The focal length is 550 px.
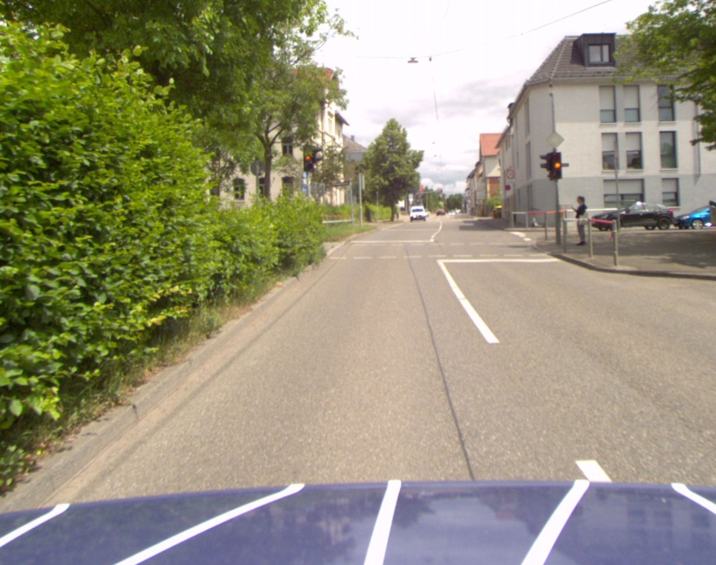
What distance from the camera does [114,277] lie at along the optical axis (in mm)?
4177

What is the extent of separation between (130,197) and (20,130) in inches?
59.5

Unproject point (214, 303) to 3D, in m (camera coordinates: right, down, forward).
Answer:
(-1.82, 0.23, 7.47)

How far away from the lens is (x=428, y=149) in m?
57.7

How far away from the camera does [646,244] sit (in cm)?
1695

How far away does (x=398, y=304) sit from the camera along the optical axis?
914cm

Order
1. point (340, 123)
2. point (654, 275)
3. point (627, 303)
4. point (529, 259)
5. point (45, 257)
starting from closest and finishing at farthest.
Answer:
point (45, 257)
point (627, 303)
point (654, 275)
point (529, 259)
point (340, 123)

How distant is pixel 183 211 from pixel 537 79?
31506 millimetres

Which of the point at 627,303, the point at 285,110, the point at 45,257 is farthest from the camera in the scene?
the point at 285,110

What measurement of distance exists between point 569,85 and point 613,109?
3012 millimetres

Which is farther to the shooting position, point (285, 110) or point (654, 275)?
point (285, 110)

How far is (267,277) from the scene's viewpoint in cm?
999

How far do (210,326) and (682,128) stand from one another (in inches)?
1308

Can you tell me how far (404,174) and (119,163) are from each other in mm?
53444

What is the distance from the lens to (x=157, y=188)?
4845 mm

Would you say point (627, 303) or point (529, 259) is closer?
point (627, 303)

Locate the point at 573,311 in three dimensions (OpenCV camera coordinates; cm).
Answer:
(323, 41, 811)

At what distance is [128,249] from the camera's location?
14.3 ft

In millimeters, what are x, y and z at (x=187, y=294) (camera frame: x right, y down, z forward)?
(-1629, 90, 5619)

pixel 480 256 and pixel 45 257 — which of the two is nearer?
pixel 45 257

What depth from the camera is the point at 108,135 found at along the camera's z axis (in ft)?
13.7

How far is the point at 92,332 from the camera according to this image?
4.10 metres

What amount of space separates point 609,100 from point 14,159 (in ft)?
113
